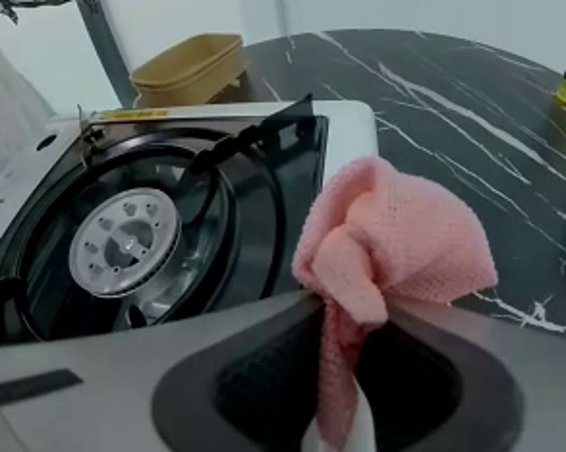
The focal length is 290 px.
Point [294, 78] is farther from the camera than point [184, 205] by 0.22 meters.
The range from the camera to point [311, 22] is 0.69 meters.
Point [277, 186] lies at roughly 0.16 meters from the camera.
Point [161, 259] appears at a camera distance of 0.15 meters.
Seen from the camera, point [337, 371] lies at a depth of 0.11 meters.
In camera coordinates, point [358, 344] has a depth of 0.10 meters.
